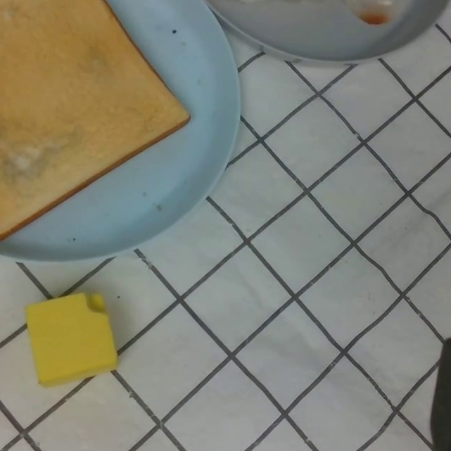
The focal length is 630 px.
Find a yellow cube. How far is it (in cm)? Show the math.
Location: (68, 326)
Edges: (61, 298), (80, 378)
Size in the image = √((80 − 61)² + (378 − 298)²) = 82 px
Physical size ≈ 3.7 cm
Distance from the camera = focal length × physical size ÷ size in the image = 630 × 3.7 ÷ 82 = 28.4 cm
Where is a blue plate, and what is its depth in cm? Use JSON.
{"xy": [140, 198], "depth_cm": 34.1}
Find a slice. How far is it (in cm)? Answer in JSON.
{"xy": [22, 77], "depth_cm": 31.9}
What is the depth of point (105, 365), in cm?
28.5
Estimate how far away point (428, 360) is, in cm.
35.1
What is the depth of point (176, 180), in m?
0.347
